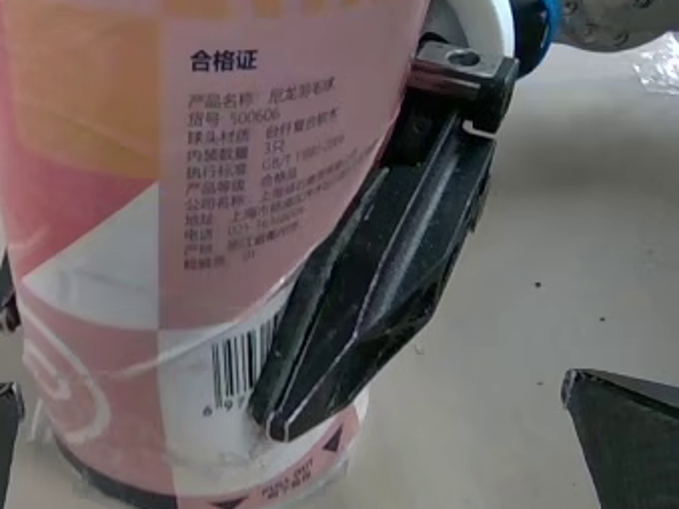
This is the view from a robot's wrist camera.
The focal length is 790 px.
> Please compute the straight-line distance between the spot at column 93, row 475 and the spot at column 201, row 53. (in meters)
That's roughly 0.082 meters.
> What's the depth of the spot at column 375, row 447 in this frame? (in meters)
Depth: 0.153 meters.
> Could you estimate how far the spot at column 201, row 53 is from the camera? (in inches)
Roughly 3.1 inches from the viewpoint.
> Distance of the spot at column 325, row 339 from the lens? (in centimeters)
Estimated at 11.7 centimeters.
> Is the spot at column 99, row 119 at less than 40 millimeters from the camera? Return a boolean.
False
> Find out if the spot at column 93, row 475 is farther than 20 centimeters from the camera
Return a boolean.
False
